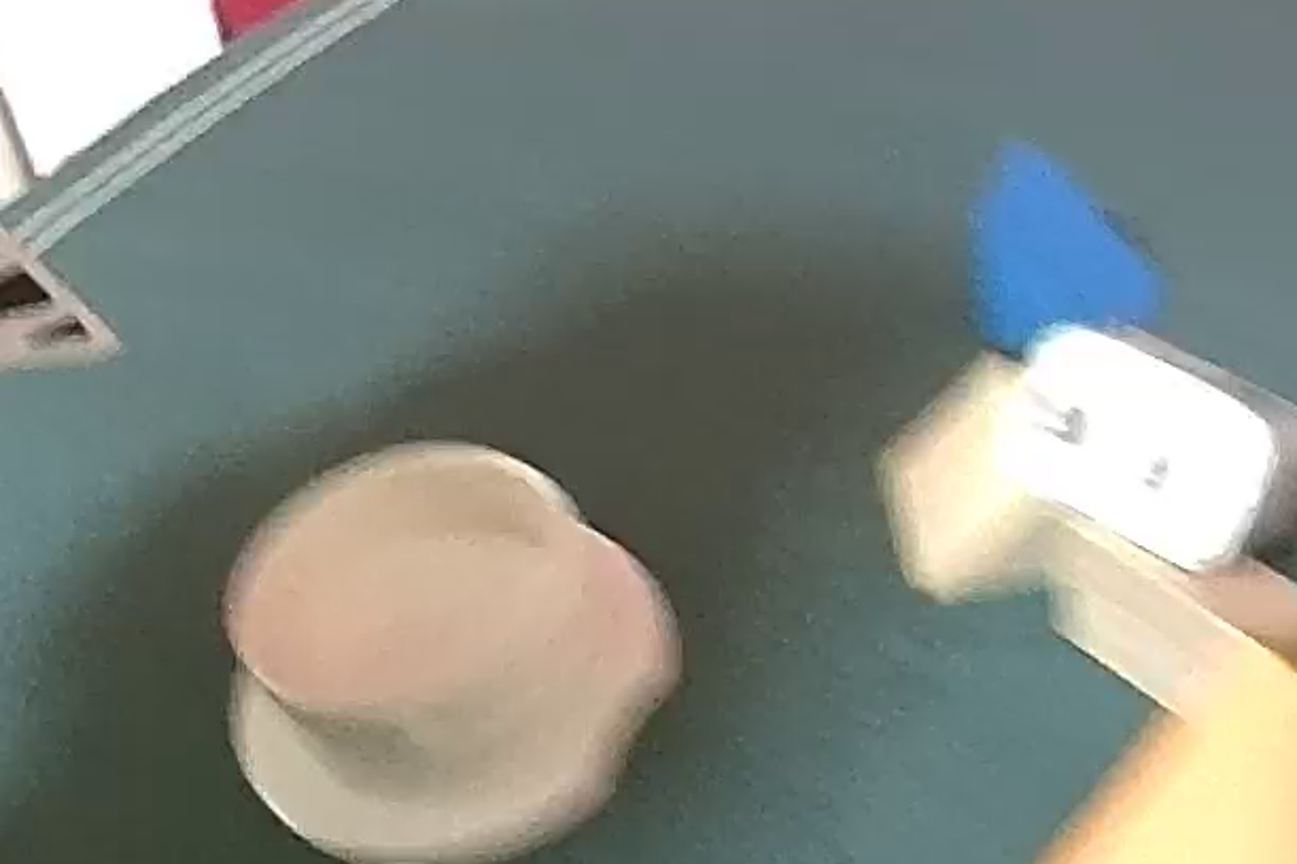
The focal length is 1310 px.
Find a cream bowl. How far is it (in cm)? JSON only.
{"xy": [446, 646], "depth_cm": 16.3}
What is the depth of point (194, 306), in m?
0.282
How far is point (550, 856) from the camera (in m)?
0.166
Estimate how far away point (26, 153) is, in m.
1.740
